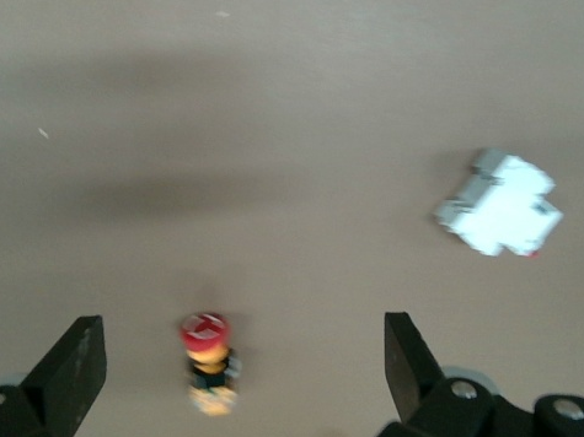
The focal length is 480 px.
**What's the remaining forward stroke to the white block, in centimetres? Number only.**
20.6

